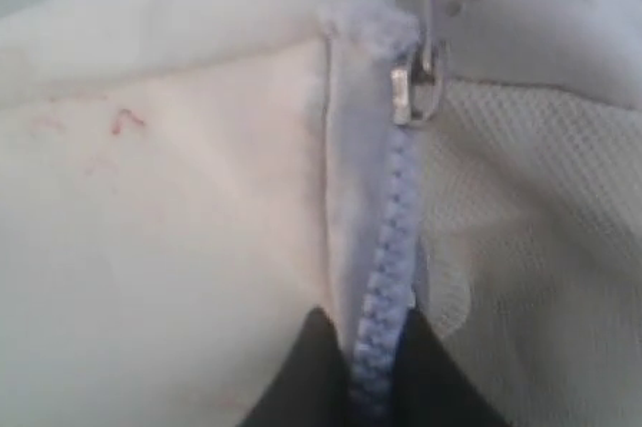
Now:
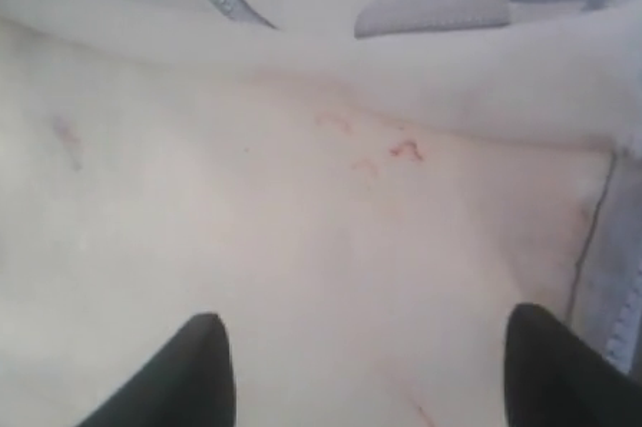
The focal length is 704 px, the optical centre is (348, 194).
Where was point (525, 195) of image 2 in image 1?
[254, 116]
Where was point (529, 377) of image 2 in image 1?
on the gripper
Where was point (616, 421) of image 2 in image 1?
on the gripper
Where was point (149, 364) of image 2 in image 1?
on the gripper
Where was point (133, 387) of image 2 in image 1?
on the gripper
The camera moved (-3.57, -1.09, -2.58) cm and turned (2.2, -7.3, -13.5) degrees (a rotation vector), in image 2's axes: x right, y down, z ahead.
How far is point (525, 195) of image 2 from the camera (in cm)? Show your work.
Match in image 1: (254, 116)
Lens distortion: small
Corrected for the turn = (254, 116) rotated by (-2.2, 7.3, 13.5) degrees = (361, 134)
Parallax in x = 361 - 525 = -164 px
Pixels from centre = 361 - 348 = 13 px
Depth = (focal length · move right - pixels from centre · move ahead) / parallax = (704 · (-3.57) - 13 · (-2.58)) / (-164) = (-2513.28 - (-33.54)) / (-164) = -2479.74 / (-164) = 15.1 cm
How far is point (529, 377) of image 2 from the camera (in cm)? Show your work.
Match in image 1: it moves with the camera, so can't triangulate
Depth by eye ≈ 10.3 cm
